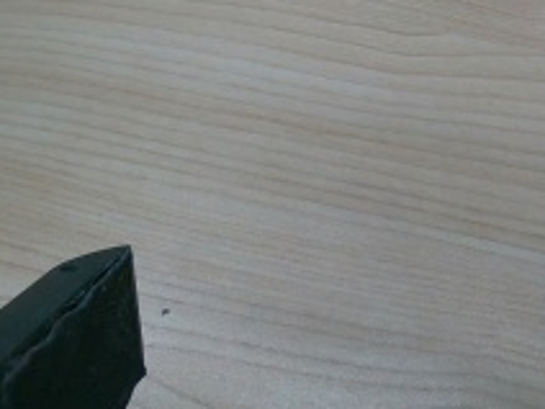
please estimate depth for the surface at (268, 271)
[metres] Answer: 0.143m
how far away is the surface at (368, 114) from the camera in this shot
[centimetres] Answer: 16.8cm
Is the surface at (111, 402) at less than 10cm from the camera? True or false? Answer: true
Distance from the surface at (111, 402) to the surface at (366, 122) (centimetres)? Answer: 11.5cm
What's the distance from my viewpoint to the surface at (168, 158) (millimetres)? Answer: 168mm
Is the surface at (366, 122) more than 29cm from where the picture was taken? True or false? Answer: false
